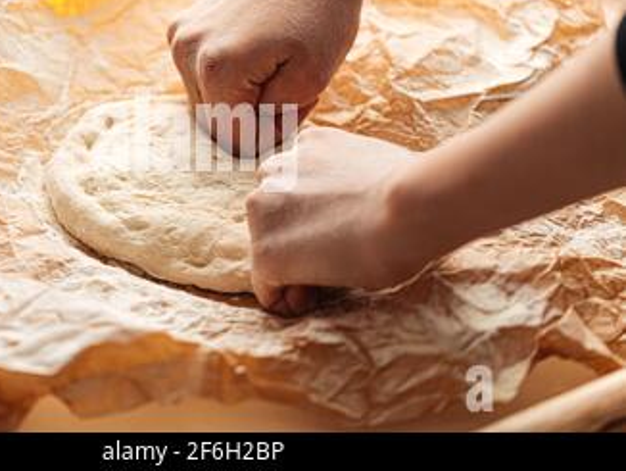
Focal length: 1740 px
**how far away is the raw dough from the camera in this shot
[m]**
1.057

**Along the viewing direction, how far away is the surface at (450, 62) in m?**
1.160

**Is the surface at (96, 341) at less than 0.6 m from the camera? Write 1 for yes and 0 for no.**
0

**Next, the distance between the surface at (81, 114) and the raw dough at (154, 195). [m]**
0.113

**Now find how far the surface at (450, 62) is from the surface at (181, 197). [m]**
0.225

